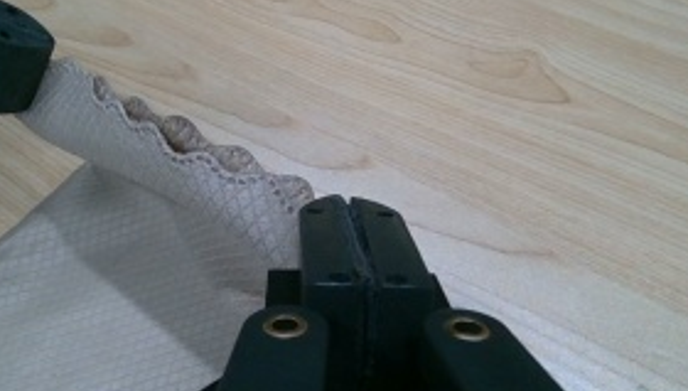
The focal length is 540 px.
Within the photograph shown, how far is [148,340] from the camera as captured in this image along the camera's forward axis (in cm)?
15.4

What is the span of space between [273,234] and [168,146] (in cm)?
3.1

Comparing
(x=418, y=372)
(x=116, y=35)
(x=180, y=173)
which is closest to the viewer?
(x=418, y=372)

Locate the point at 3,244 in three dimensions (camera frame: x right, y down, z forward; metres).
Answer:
(-0.113, 0.016, 0.167)

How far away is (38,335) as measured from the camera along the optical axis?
15.5 cm

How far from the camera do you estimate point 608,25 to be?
0.725 ft

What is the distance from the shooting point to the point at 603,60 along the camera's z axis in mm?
211

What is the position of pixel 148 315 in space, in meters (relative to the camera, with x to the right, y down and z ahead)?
(-0.060, 0.037, 0.157)

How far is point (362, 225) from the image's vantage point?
0.10 meters

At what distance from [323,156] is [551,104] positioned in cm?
8.4

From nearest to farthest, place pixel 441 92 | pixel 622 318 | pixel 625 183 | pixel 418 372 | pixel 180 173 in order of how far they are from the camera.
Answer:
pixel 418 372, pixel 180 173, pixel 622 318, pixel 625 183, pixel 441 92

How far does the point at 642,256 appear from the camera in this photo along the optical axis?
6.56 inches

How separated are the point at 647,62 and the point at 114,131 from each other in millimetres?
191

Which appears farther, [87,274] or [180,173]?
[87,274]

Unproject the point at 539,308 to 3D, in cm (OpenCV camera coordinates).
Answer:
(5.6, 3.3, 15.8)

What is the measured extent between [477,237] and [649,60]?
10.4 cm

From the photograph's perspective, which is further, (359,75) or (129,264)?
(359,75)

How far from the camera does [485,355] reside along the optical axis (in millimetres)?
67

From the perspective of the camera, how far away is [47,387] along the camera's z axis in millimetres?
145

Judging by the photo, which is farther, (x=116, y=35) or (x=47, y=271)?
(x=116, y=35)

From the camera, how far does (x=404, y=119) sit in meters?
0.20

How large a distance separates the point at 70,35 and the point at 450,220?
0.585 ft

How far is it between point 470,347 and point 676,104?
172mm
